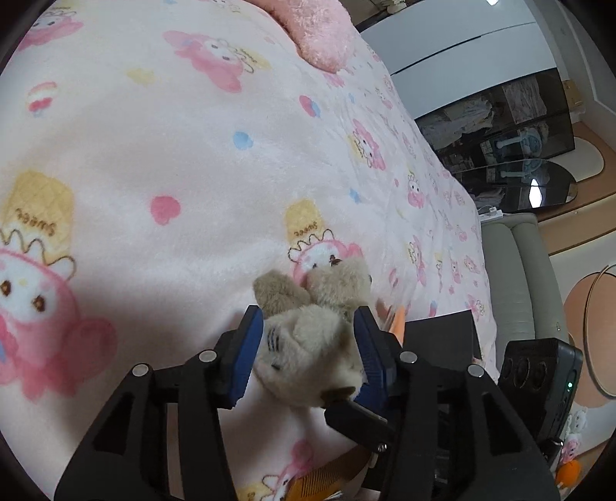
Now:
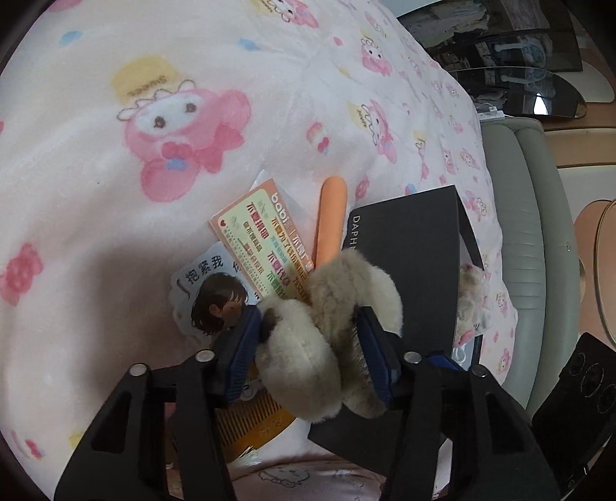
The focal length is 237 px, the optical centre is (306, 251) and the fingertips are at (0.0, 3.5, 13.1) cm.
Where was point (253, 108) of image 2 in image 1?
[365, 259]
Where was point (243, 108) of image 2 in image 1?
[360, 261]
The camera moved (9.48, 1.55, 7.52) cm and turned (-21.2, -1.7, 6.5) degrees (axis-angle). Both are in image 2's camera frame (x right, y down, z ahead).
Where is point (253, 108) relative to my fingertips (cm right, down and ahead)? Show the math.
Match in image 1: (365, 259)
Lens distortion: too large to triangulate
Estimated depth ≈ 13.5 cm
Right of the camera ≈ -3.5 cm
Down from the camera ≈ -9.6 cm
Offset = (right, down, depth) − fingertips = (-3.5, -9.6, 13.5) − (0.0, 3.5, 13.1) = (-3.5, -13.1, 0.4) cm
Is that point where the fingertips would close? no
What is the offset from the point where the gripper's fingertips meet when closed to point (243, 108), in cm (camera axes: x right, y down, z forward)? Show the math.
Match in image 1: (360, 261)
Lens distortion: too large to triangulate
Estimated depth ≈ 13.0 cm
Right of the camera ≈ -4.1 cm
Down from the camera ≈ -9.2 cm
Offset = (right, down, depth) − fingertips = (-4.1, -9.2, 13.0) − (0.0, 3.5, 13.1) = (-4.1, -12.7, -0.1) cm
Is that point where the fingertips would close? no
